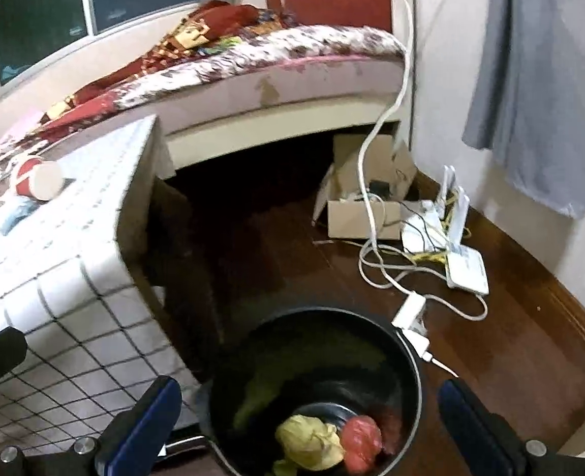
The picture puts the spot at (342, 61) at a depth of 0.748 m.
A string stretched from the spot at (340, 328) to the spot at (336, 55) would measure 0.728 m.
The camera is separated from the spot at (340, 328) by 0.382 m.
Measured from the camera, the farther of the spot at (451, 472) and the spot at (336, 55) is the spot at (336, 55).
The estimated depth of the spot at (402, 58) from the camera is 0.786 m.
